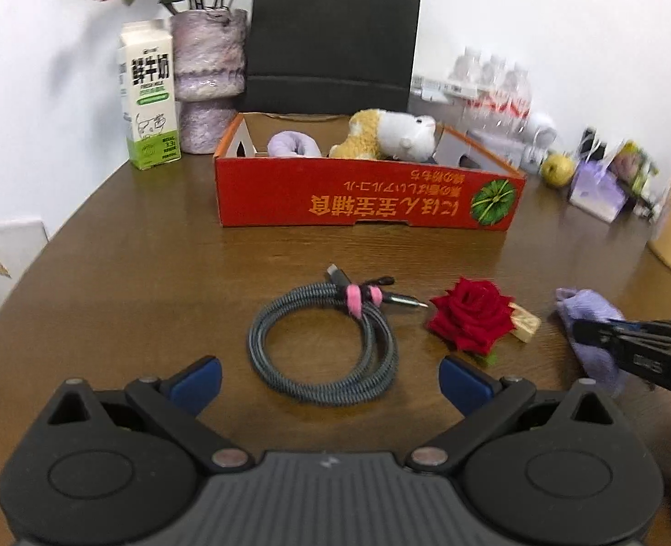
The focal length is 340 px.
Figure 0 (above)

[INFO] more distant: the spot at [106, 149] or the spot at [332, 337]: the spot at [106, 149]
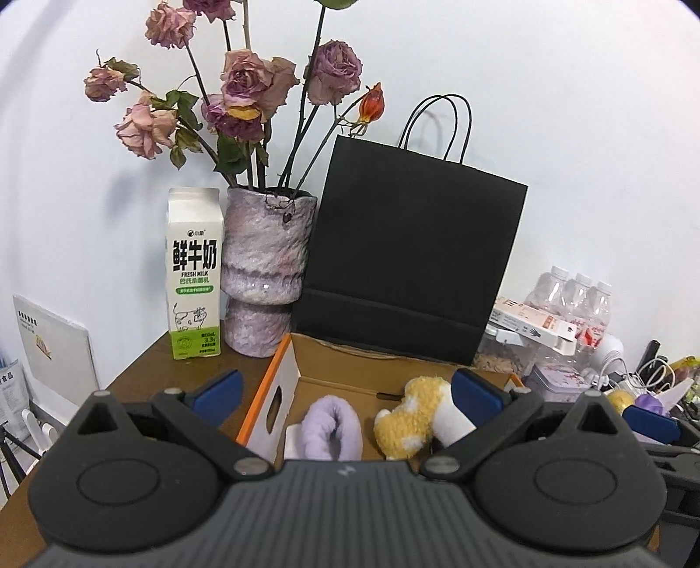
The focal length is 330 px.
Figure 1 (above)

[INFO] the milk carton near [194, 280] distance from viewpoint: 0.39 meters
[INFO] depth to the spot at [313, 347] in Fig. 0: 0.21 meters
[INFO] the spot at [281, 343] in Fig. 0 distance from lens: 0.21 meters
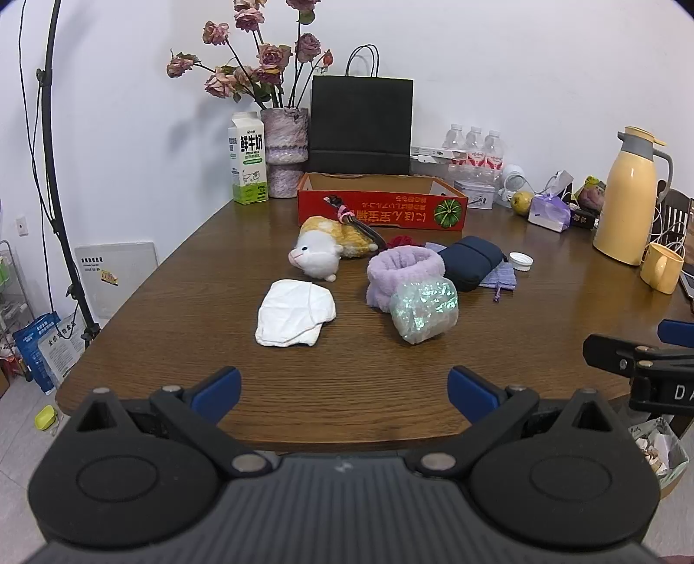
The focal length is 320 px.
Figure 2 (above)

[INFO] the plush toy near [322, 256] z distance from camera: 0.39 meters
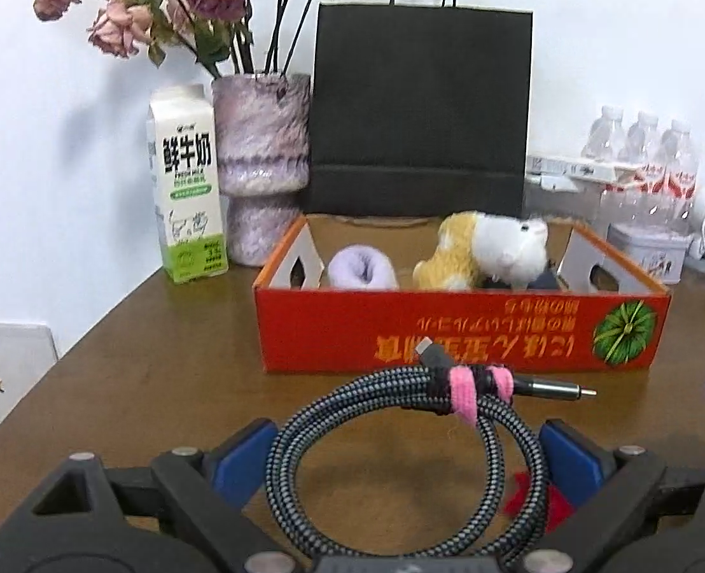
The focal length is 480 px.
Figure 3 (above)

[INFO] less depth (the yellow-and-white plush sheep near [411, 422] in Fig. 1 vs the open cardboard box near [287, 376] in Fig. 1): the yellow-and-white plush sheep
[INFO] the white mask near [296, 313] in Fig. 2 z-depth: 0.32 meters
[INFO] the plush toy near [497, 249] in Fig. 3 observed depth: 0.39 meters
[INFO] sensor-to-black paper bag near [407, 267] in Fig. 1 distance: 0.41 meters
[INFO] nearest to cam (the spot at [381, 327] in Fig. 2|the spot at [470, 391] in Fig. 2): the spot at [470, 391] in Fig. 2
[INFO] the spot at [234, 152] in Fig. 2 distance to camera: 0.71 meters
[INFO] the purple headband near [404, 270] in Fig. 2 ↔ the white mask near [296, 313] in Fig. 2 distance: 0.12 meters
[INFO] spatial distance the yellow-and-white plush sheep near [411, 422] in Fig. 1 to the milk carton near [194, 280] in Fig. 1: 0.31 meters
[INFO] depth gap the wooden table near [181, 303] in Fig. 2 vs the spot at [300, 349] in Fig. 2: 0.06 meters
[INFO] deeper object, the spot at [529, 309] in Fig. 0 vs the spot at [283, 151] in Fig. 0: the spot at [283, 151] in Fig. 0
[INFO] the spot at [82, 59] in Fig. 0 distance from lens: 0.43 meters
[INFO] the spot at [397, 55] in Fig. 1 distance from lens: 0.41 meters
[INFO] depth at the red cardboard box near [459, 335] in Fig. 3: 0.34 meters
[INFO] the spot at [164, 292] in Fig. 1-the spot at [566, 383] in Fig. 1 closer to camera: the spot at [566, 383] in Fig. 1
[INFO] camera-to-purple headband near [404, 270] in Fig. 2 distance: 0.33 meters
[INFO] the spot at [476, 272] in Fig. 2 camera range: 0.39 meters
